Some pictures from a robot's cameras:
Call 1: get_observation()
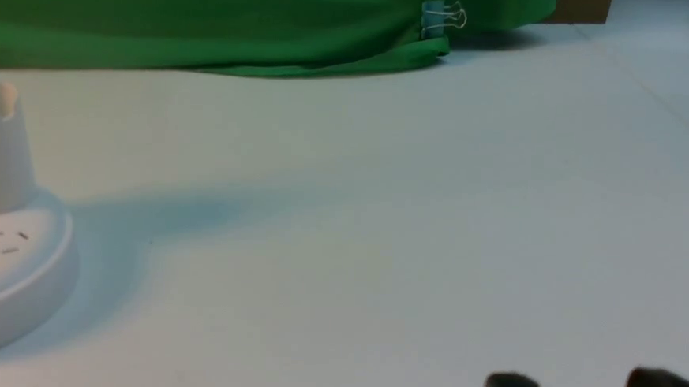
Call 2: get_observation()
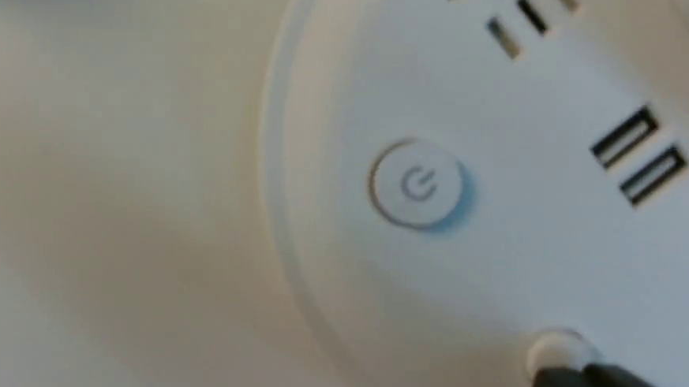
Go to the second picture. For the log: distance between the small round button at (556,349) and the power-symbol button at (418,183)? around 4.1 cm
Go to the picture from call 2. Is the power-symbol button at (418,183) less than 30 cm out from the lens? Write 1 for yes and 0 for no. 1
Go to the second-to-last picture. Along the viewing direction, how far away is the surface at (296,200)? around 45.0 cm
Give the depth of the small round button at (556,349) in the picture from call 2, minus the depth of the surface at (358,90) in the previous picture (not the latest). -46.5 cm
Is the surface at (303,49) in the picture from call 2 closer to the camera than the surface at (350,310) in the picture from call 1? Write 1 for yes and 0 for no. 1
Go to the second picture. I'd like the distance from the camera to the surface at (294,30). around 14.2 cm
